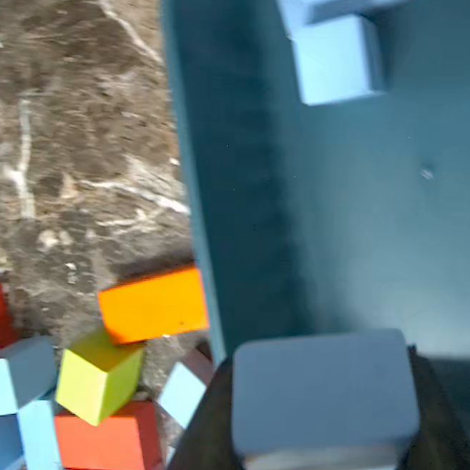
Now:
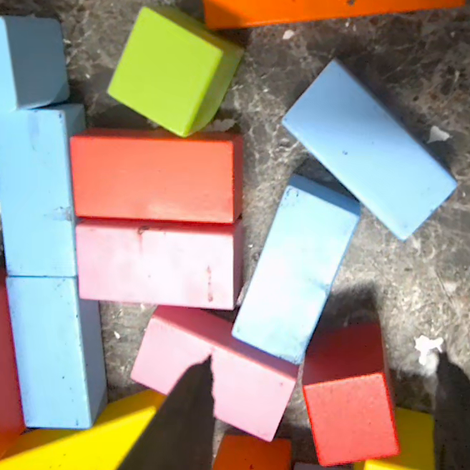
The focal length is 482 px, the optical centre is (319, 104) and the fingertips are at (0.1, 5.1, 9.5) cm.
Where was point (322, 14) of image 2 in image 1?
[167, 331]
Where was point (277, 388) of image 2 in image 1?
out of view
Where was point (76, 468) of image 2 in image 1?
out of view
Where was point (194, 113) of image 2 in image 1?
[99, 413]
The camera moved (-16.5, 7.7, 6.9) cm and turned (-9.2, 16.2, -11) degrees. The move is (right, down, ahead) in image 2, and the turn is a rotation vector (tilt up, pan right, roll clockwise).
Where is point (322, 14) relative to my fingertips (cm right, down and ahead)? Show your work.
Match in image 1: (167, 331)
Lens distortion: small
With the camera's turn undone = (167, 331) rotated by (9.2, -16.2, 11) degrees = (-26, 220)
Parallax in x = -26 − 322 = -348 px
Pixels from centre = -26 − 319 = -345 px
Depth = (focal length × move right − pixels from centre × move ahead) / parallax = (482 × (-16.5) − (-345) × 6.9) / (-348) = (-7953 − (-2380.5)) / (-348) = -5572.5 / (-348) = 16.0 cm
Right of the camera ≈ 0.1 cm
Down from the camera ≈ -2.8 cm
Offset = (right, down, depth) − fingertips = (0.1, -2.8, 16.0) − (0.1, 5.1, 9.5) = (0.0, -7.9, 6.5) cm
Would the fingertips close on that exact spot? no
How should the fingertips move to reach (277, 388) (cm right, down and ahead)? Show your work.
Match in image 1: out of view, so can't triangulate
Depth ≈ 18.3 cm
Right of the camera ≈ -1.6 cm
Down from the camera ≈ 10.1 cm
Offset = (right, down, depth) − fingertips = (-1.6, 10.1, 18.3) − (0.1, 5.1, 9.5) = (-1.7, 5.0, 8.8) cm
Would the fingertips close on that exact spot? no
